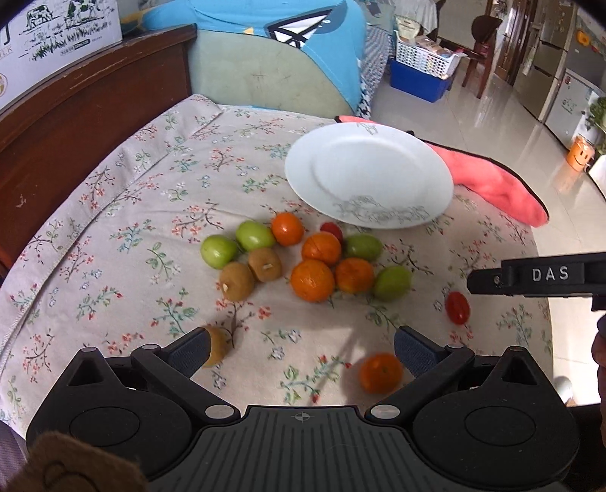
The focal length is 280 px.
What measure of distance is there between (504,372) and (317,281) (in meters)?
0.15

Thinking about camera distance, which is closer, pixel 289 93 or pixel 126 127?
pixel 126 127

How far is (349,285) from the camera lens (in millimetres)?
221

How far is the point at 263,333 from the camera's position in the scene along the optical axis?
212 millimetres

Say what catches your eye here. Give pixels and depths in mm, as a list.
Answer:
- cloth (114, 227): 272 mm

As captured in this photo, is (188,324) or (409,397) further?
(188,324)

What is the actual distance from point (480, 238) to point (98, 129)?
511 millimetres

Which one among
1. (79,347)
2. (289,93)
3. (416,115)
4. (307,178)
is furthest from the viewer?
(416,115)

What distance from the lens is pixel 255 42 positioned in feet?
1.22

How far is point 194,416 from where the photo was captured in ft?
0.20

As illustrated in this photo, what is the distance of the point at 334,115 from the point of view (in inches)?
17.94

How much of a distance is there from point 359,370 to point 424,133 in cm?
131.4

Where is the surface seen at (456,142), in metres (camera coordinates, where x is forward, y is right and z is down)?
(1.161, 0.760, -0.590)

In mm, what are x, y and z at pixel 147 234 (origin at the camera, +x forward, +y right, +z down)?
(264, -163, -28)

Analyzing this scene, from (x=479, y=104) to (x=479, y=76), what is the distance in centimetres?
70.4

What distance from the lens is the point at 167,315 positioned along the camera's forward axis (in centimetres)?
21.4

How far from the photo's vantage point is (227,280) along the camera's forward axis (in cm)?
21.1

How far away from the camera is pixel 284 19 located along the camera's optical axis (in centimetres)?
32.9
